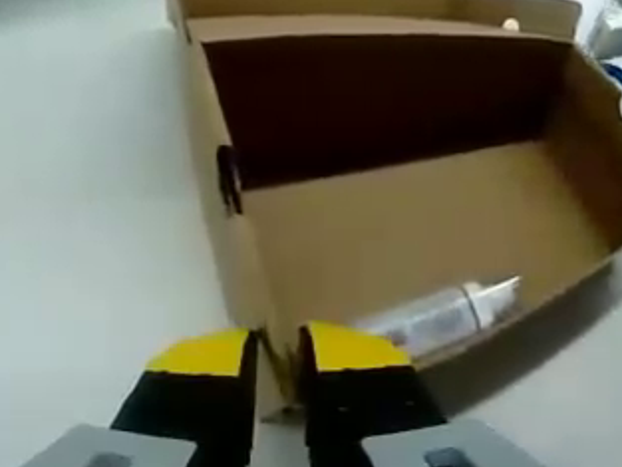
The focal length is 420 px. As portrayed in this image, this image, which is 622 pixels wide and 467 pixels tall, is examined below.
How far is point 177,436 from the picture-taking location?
0.070 m

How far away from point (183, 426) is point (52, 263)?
164 mm

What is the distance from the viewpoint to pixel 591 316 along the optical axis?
0.245 metres

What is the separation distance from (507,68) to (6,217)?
336mm

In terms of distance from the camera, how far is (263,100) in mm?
202

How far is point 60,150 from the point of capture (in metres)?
0.226

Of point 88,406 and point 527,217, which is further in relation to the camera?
point 527,217

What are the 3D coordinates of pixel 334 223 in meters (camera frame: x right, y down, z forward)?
(0.013, -0.005, 0.233)

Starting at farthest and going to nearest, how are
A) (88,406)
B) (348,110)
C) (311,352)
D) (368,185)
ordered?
(368,185), (348,110), (88,406), (311,352)

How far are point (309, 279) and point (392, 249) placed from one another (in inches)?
2.02

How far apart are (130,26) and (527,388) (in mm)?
393

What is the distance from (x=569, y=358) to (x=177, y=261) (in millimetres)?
244

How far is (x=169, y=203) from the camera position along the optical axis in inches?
8.94

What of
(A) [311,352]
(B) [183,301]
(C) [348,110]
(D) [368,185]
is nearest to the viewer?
(A) [311,352]

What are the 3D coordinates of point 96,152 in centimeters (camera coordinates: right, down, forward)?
(-13.2, -4.6, 23.1)

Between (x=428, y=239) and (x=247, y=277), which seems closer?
(x=247, y=277)

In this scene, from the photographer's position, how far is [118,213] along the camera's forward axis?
0.217 meters

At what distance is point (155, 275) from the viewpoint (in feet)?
0.674

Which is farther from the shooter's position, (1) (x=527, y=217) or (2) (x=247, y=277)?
(1) (x=527, y=217)

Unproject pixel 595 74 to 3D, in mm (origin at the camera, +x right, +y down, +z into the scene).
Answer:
(222, -106, 252)

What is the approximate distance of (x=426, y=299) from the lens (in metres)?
0.200

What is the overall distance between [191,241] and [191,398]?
0.146m

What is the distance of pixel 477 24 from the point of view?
0.356 m
